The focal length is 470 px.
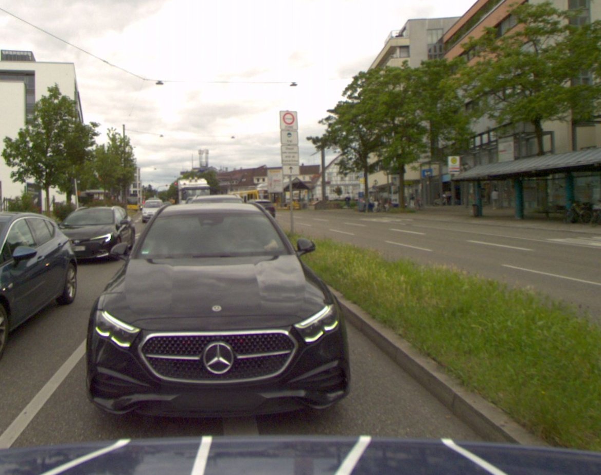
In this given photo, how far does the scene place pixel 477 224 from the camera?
2836 centimetres

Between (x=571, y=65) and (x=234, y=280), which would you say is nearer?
(x=234, y=280)

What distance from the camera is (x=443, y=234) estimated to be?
22.6 metres

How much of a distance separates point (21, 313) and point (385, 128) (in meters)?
39.8

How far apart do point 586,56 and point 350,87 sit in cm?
1913

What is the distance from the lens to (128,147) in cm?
5148

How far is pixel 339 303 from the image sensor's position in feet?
22.5

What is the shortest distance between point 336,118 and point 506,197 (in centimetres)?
1693

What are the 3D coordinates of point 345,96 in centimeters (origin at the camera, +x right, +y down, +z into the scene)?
(348, -1247, 4201)

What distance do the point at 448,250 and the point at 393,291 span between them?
10.1m

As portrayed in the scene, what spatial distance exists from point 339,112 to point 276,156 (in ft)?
106

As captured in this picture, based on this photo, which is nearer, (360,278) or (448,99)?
(360,278)

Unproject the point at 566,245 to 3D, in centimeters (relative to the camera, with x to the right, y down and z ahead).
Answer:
(888, 19, 1855)

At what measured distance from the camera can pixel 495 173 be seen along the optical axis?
2892 cm

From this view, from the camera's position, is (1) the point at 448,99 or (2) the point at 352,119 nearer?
(1) the point at 448,99

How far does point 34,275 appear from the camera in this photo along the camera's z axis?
16.8 feet

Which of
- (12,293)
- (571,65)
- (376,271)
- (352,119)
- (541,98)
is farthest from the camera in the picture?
(352,119)

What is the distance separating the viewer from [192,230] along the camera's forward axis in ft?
15.4

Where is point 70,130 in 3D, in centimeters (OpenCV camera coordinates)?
(-1411, -647, 2610)

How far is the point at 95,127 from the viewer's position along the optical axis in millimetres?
27506

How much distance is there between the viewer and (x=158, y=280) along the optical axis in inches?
157

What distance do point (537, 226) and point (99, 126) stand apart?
976 inches

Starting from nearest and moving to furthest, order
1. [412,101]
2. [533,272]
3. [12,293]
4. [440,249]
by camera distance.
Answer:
[12,293] → [533,272] → [440,249] → [412,101]
